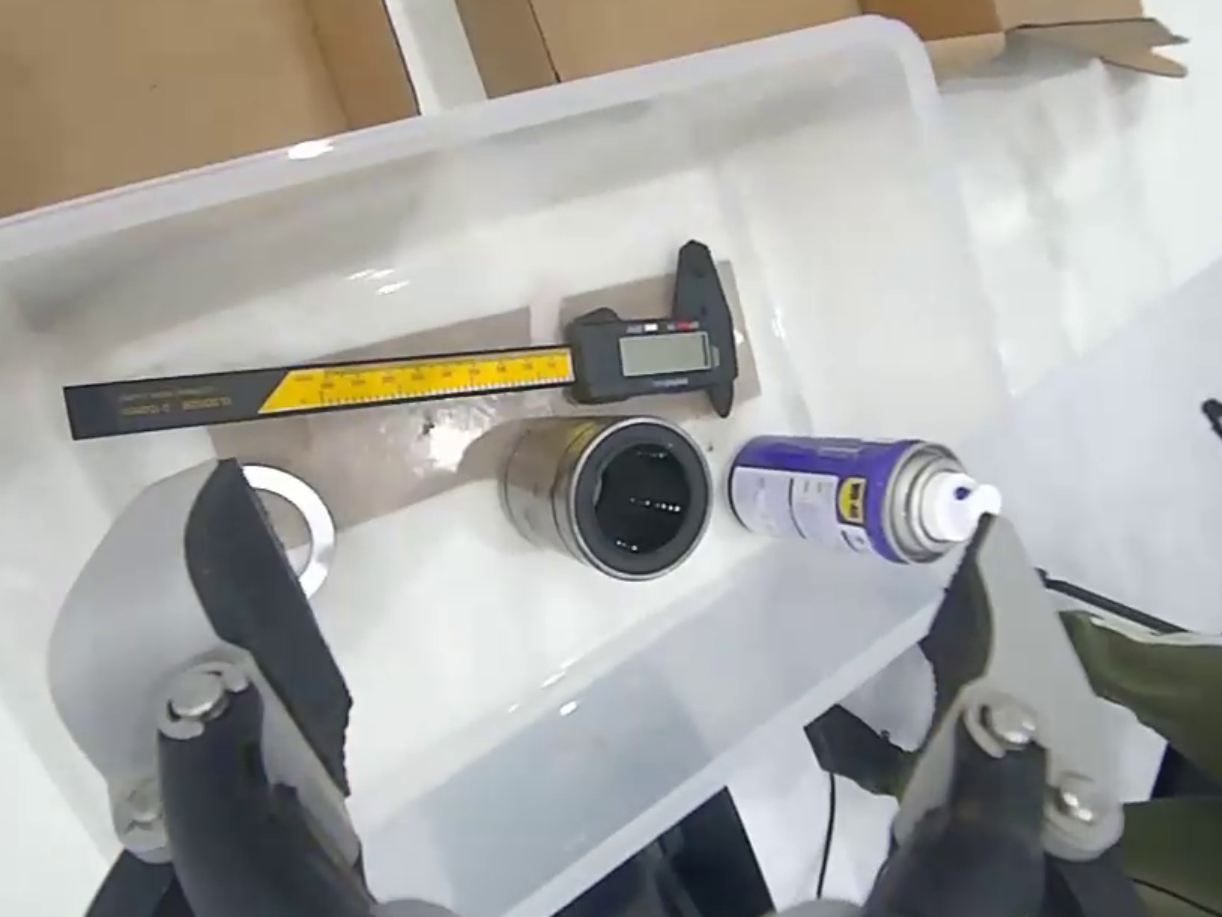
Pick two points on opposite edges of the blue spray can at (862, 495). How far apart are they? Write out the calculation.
True size ≈ 4.0 cm
Edge pixels: (861, 554), (864, 441)
Apparent size = √((864 - 861)² + (554 - 441)²) = 113 px
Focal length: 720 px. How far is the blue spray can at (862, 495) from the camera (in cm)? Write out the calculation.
Depth = focal length · true size / apparent size = 720 · 4.0 / 113 = 25.5 cm
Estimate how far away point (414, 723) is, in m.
0.27
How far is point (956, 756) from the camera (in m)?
0.09
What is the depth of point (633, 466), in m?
0.24
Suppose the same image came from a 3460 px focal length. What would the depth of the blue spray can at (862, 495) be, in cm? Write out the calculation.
Depth = focal length · true size / apparent size = 3460 · 4.0 / 113 = 122.5 cm
